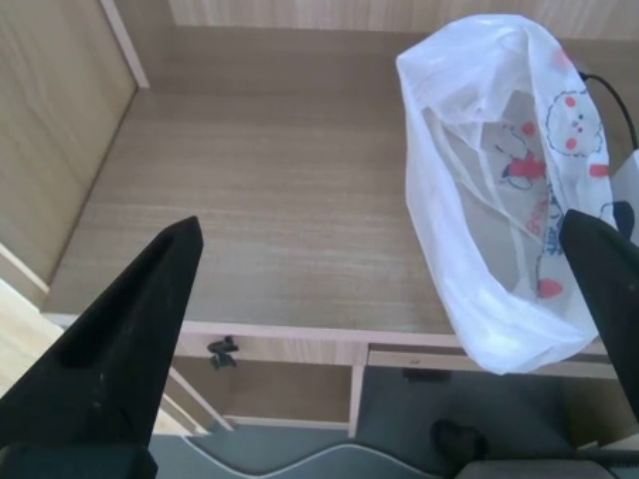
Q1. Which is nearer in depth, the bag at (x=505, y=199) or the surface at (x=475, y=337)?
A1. The surface at (x=475, y=337)

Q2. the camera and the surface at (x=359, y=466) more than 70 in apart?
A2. No

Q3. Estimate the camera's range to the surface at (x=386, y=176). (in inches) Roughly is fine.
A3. 21 in

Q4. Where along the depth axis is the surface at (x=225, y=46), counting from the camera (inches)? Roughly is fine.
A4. 26 in

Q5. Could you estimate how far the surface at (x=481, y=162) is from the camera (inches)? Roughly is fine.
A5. 21 in

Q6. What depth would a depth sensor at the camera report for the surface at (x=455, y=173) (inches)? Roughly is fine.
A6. 21 in

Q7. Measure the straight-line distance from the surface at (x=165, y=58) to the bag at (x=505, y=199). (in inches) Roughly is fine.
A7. 19 in

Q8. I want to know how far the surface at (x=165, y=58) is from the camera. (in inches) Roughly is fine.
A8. 26 in

